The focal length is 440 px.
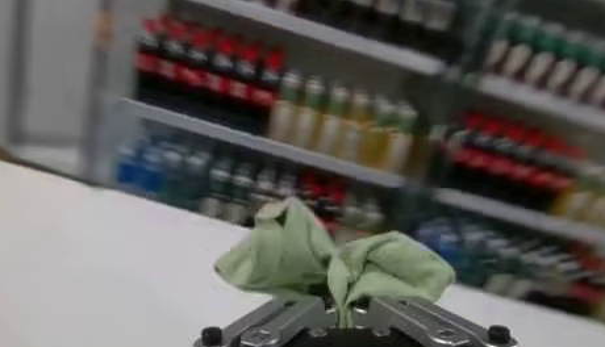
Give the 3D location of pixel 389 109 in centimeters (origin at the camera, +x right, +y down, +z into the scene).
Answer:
(26.6, -19.3, 131.6)

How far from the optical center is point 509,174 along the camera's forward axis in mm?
1350

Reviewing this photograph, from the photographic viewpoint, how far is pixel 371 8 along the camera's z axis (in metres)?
1.239

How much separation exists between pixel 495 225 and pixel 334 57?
0.860m

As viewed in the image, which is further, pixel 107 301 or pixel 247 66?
pixel 247 66

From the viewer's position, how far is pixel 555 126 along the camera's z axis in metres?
1.615

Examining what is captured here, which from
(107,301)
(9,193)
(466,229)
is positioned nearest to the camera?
(107,301)

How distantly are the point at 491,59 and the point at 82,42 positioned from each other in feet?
5.224

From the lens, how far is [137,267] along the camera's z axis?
1.599 ft

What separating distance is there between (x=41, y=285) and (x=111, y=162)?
1.017m

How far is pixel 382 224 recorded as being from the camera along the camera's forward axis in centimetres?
140.1

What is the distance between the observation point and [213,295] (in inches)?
18.86

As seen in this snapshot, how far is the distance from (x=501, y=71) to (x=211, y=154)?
0.956m

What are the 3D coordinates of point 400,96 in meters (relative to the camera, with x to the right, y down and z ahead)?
(0.353, -0.275, 1.557)

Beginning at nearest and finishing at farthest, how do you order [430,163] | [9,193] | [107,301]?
[107,301], [9,193], [430,163]

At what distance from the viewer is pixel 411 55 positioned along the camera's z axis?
1.233 m

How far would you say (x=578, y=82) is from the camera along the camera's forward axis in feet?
4.227

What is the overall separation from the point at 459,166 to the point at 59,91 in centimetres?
167.7

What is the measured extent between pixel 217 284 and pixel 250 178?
3.035 feet

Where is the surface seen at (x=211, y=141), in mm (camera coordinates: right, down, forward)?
(-320, -112, 1542)

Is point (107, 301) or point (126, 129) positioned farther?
point (126, 129)

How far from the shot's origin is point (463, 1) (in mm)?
1223

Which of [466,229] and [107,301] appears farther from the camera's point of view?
[466,229]
